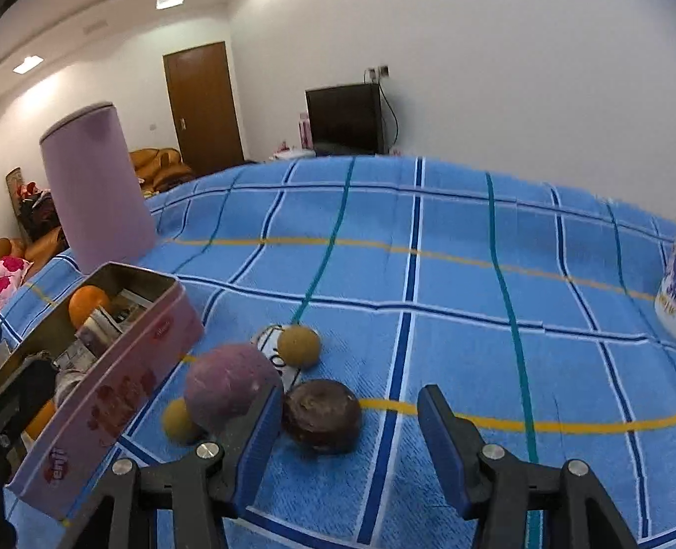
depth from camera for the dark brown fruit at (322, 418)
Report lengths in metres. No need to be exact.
around 0.13 m
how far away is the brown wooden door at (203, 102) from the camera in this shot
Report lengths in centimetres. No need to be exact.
around 347 cm
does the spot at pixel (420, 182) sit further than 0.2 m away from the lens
yes
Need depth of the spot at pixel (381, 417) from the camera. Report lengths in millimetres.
around 143 mm
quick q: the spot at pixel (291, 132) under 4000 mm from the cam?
yes
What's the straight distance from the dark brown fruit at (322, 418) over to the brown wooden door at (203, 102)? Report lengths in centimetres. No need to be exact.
around 457 cm
